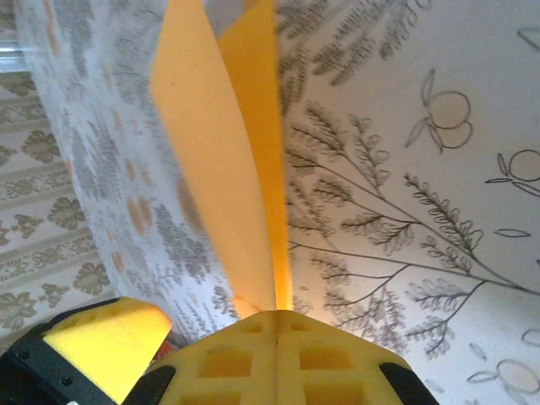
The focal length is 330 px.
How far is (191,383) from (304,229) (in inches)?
3.17

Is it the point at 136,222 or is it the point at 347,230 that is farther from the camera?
the point at 136,222

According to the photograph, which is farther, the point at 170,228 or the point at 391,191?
the point at 170,228

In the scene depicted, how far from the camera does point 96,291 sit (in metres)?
0.665

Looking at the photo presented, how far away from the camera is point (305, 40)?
102 millimetres

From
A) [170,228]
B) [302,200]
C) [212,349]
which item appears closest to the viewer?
[212,349]

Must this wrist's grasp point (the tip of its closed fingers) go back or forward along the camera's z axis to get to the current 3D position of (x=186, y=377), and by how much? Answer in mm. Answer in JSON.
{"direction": "back", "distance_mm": 34}

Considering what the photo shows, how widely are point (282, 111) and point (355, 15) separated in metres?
0.042

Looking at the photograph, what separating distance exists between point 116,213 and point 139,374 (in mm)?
247

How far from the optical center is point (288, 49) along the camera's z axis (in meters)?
0.109

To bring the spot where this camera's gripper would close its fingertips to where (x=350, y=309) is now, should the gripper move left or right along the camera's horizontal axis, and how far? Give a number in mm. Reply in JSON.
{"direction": "right", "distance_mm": 28}

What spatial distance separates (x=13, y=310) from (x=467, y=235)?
2.457 feet

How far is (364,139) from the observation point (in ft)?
0.318

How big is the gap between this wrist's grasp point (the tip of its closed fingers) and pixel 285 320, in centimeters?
1.2

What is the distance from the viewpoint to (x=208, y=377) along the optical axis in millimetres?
65

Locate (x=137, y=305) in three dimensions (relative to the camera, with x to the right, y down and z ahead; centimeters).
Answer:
(-7.3, 5.6, 17.8)

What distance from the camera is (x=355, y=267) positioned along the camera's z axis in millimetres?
116

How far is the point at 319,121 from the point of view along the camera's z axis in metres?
0.108

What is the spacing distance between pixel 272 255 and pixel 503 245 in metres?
0.093

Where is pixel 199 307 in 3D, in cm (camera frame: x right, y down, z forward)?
(-5.8, 8.3, 26.0)

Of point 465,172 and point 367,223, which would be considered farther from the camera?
point 367,223

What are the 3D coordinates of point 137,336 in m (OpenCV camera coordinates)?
(-0.072, 0.072, 0.176)

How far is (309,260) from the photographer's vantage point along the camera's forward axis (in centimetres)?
13.4

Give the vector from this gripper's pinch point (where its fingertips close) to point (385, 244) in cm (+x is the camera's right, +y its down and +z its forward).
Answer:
(3.4, -2.2, 1.0)

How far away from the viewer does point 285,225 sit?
139 mm

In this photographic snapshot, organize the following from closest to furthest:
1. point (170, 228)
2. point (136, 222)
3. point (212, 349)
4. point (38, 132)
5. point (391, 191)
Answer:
1. point (212, 349)
2. point (391, 191)
3. point (170, 228)
4. point (136, 222)
5. point (38, 132)

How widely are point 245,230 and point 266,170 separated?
0.103ft
